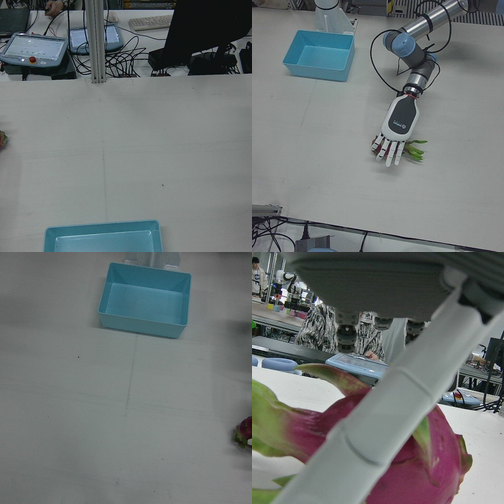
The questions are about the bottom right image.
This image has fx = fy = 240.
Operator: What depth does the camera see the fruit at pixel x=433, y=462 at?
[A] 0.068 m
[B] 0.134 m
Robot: B
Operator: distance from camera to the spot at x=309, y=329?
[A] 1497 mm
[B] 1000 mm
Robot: A
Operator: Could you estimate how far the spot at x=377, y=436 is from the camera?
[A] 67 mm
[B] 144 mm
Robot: A
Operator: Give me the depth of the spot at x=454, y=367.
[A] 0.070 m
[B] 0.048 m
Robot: A
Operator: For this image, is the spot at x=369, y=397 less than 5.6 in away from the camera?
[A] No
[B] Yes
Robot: B
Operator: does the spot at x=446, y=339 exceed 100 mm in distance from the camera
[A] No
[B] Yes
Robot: A
